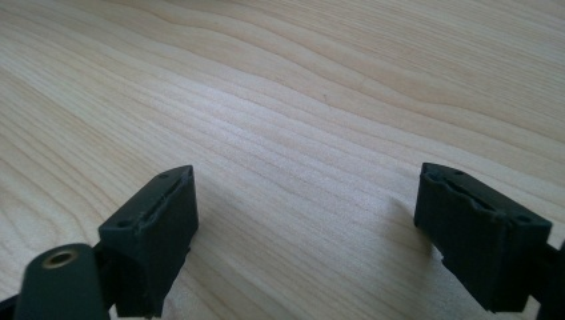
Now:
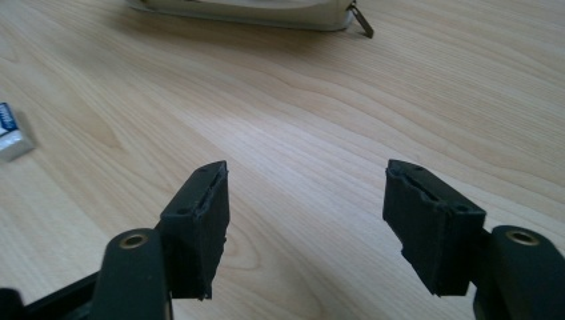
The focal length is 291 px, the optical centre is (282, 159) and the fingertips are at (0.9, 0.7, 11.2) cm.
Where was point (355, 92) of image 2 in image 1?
[251, 25]
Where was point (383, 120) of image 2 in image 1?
[283, 56]
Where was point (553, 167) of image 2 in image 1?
[489, 98]
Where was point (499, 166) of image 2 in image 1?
[424, 100]
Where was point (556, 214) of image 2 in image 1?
[491, 153]
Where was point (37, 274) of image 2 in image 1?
out of view
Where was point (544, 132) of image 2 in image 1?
[478, 59]
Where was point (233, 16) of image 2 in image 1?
out of view
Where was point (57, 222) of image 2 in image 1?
out of view
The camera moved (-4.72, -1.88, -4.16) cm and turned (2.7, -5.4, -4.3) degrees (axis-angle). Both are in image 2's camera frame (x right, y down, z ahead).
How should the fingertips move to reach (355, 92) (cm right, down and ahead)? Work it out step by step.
Match in image 1: (251, 25)
Lens distortion: small
Without the rotation = (251, 25) rotated by (-2.7, 5.4, 4.3) degrees = (288, 41)
Parallax in x = 288 - 355 = -67 px
Pixels from centre = 288 - 282 = 6 px
Depth = (focal length × move right - pixels from centre × move ahead) / parallax = (291 × (-4.72) - 6 × (-4.16)) / (-67) = (-1373.52 - (-24.96)) / (-67) = -1348.56 / (-67) = 20.1 cm
Right of the camera = (x - centre x) × depth / focal length = (355 - 282) × 20.1 / 291 = 5.0 cm
Down from the camera = (y - centre y) × depth / focal length = (92 - 159) × 20.1 / 291 = -4.6 cm
From the fingertips = (right, down, depth) - fingertips = (5.0, -4.6, 20.1) - (0.9, 0.7, 11.2) = (4.1, -5.3, 8.9) cm
Between the fingers? no
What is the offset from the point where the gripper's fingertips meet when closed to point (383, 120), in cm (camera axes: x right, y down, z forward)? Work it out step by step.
Match in image 1: (283, 56)
Lens distortion: small
Without the rotation = (283, 56) rotated by (-2.7, 5.4, 4.3) degrees = (317, 72)
Parallax in x = 317 - 383 = -66 px
Pixels from centre = 317 - 282 = 35 px
Depth = (focal length × move right - pixels from centre × move ahead) / parallax = (291 × (-4.72) - 35 × (-4.16)) / (-66) = (-1373.52 - (-145.6)) / (-66) = -1227.92 / (-66) = 18.6 cm
Right of the camera = (x - centre x) × depth / focal length = (383 - 282) × 18.6 / 291 = 6.5 cm
Down from the camera = (y - centre y) × depth / focal length = (120 - 159) × 18.6 / 291 = -2.5 cm
From the fingertips = (right, down, depth) - fingertips = (6.5, -2.5, 18.6) - (0.9, 0.7, 11.2) = (5.6, -3.2, 7.4) cm
Between the fingers? no
